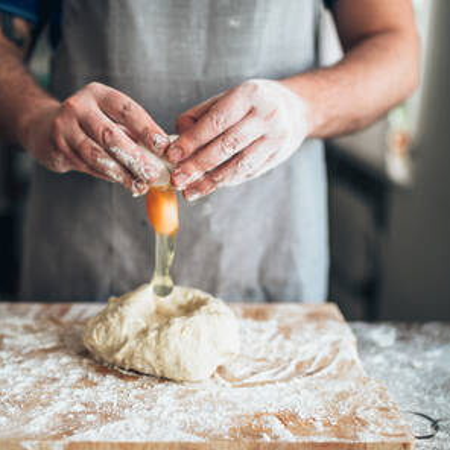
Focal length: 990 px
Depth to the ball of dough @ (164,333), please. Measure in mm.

933

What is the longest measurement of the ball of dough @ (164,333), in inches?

5.7

